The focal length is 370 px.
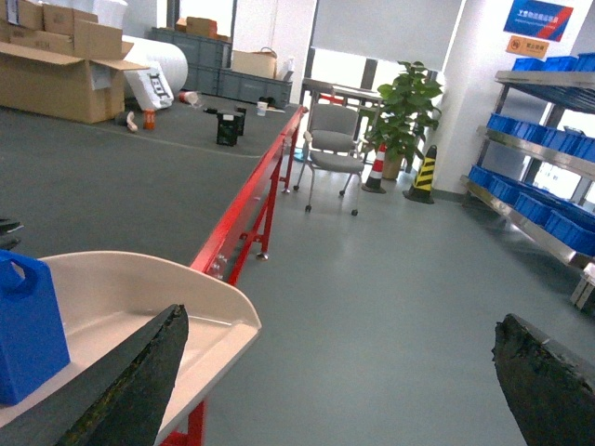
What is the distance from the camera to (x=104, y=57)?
151.9cm

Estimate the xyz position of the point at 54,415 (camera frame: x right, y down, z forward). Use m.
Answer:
(-0.042, 0.031, 0.062)

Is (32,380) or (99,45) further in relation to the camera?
(99,45)

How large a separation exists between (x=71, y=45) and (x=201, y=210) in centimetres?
104.1

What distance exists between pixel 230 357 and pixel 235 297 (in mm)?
57

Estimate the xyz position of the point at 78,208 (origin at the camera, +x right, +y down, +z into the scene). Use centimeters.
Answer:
(-52.3, -5.3, 85.5)

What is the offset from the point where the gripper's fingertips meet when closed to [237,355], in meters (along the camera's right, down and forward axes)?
(-0.062, 0.077, 0.195)

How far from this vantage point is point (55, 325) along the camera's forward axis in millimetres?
268

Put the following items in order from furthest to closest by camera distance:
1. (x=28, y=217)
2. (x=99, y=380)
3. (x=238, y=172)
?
(x=238, y=172)
(x=28, y=217)
(x=99, y=380)

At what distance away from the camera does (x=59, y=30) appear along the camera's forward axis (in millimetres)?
1440

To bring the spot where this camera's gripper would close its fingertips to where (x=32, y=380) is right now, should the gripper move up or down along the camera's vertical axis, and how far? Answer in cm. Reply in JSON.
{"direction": "down", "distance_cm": 8.0}

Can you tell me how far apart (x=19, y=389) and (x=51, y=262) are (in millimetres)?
104

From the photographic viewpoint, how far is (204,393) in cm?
26.7

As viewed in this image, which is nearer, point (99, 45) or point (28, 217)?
point (28, 217)

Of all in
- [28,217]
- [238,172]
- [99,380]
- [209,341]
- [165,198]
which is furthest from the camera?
[238,172]

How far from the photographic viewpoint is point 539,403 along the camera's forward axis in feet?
0.267

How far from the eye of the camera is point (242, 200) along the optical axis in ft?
3.557

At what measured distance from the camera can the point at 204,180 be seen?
116.8cm

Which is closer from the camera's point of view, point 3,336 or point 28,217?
point 3,336

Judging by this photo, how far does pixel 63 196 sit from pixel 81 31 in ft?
2.947

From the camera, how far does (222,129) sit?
63.32 inches

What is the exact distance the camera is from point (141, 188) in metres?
1.024

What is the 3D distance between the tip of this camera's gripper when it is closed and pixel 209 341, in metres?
0.237

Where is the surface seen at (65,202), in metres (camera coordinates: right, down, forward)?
(-0.565, -0.070, 0.872)

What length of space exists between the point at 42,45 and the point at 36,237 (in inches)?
45.53

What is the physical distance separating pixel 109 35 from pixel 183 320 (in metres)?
1.836

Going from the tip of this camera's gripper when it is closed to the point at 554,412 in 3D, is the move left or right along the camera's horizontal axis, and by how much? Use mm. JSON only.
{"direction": "right", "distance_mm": 44}
